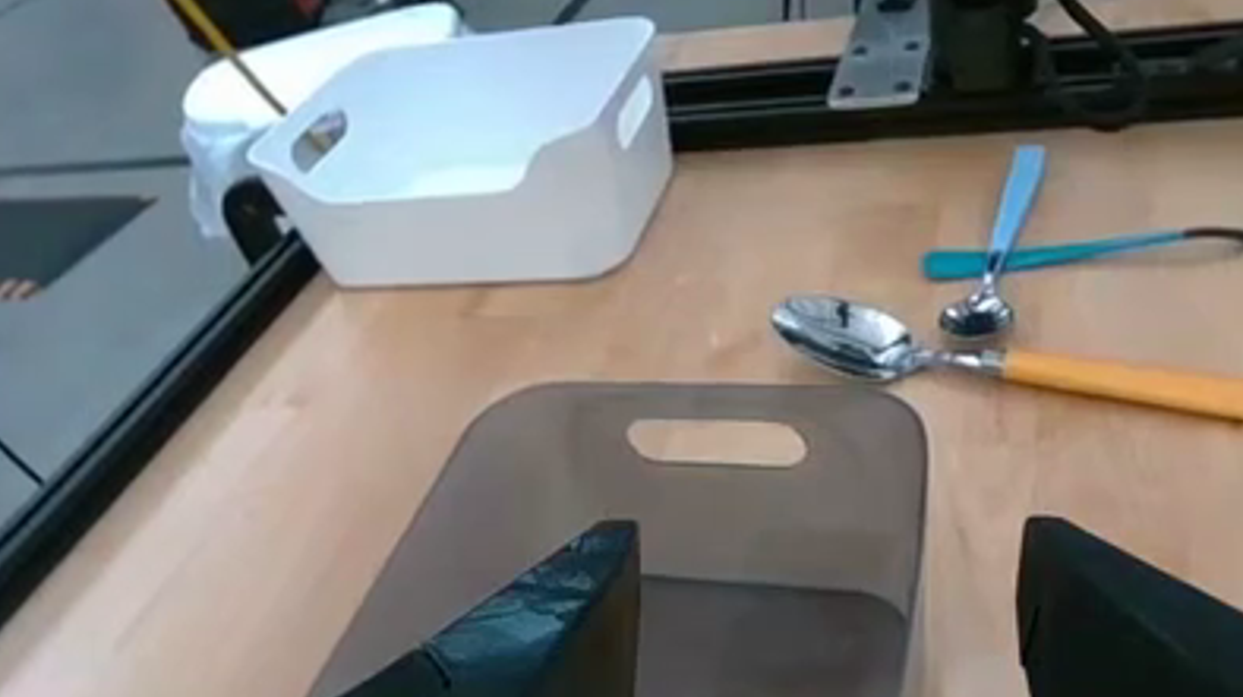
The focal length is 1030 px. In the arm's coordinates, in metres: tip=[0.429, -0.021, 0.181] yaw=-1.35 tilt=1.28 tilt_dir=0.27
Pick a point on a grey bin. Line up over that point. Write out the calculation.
Grey bin: pixel (657, 499)
Spot straight below the gripper: below the image
Gap right in the image ≈ -0.057 m
Gap up in the image ≈ 0.173 m
Image right, in the arm's axes = (cos(yaw), sin(yaw)) = (cos(-1.35), sin(-1.35)) = (0.219, -0.976)
Image up, in the arm's axes = (-sin(yaw), cos(yaw)) = (0.976, 0.219)
Move = gap right · image right + gap up · image up = -0.057 · (0.219, -0.976) + 0.173 · (0.976, 0.219) = (0.156, 0.094) m
Goal = tip + move = (0.429, -0.021) + (0.156, 0.094) = (0.585, 0.073) m
Distance to move = √(0.156² + 0.094²) = 0.182 m
Already lined up (within 0.02 m)? 0.182 ≥ 0.02, so no
